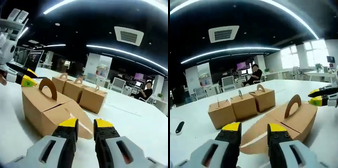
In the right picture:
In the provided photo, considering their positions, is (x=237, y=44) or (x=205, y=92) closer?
(x=205, y=92)

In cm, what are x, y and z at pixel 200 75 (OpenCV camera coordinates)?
(-279.6, -53.3, 314.0)

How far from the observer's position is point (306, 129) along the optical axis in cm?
9.0

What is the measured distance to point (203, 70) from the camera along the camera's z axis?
10.646ft

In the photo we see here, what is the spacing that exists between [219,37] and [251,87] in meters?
2.302

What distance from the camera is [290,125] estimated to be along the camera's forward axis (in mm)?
104

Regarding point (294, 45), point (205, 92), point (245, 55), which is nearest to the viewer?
point (205, 92)

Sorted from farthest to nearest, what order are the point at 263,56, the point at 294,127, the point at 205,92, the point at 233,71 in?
the point at 263,56, the point at 233,71, the point at 205,92, the point at 294,127

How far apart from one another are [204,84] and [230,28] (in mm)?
2871

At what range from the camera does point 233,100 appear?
0.982 feet

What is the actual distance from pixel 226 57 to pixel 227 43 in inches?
94.91

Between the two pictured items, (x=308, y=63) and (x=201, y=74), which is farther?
(x=308, y=63)

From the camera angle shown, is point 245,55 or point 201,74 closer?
point 201,74

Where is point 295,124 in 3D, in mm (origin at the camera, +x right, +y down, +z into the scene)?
(76, 70, 102)

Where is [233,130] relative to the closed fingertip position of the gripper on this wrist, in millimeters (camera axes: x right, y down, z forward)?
(-22, -1, -40)

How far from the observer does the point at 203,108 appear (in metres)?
0.475

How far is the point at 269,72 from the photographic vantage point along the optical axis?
4.505 meters

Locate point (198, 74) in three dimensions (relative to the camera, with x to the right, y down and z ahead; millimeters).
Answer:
(-2894, -576, 3091)

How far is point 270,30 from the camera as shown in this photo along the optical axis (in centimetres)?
233.7

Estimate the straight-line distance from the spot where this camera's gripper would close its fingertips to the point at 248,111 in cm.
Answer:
18.0

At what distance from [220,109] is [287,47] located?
18.740 feet

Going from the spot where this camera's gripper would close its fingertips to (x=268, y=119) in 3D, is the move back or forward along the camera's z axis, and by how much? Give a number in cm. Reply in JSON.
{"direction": "forward", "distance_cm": 2.5}

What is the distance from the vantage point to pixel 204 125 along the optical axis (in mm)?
249

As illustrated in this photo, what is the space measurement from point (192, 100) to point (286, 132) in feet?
15.943

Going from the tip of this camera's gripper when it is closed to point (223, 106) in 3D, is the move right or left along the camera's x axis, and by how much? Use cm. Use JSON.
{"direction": "left", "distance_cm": 11.2}

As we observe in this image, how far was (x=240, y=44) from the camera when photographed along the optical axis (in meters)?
3.350

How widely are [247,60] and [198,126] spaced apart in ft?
20.746
